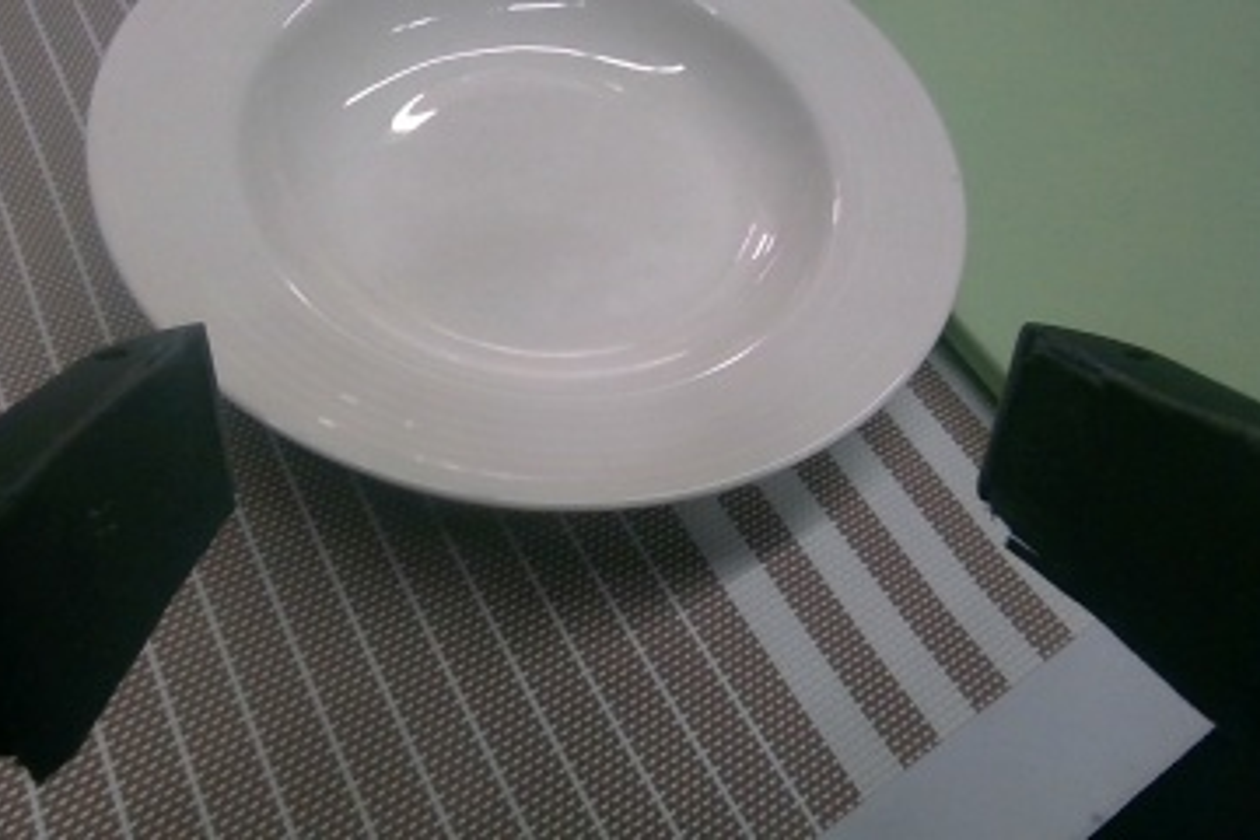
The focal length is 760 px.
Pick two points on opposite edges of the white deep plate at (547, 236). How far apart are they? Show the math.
Actual size ≈ 19.5 cm
Edges: (113, 253), (960, 253)
Size in the image = 960 - 113 = 847 px
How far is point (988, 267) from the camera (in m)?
0.22
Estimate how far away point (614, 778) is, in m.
0.15
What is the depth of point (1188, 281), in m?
0.23
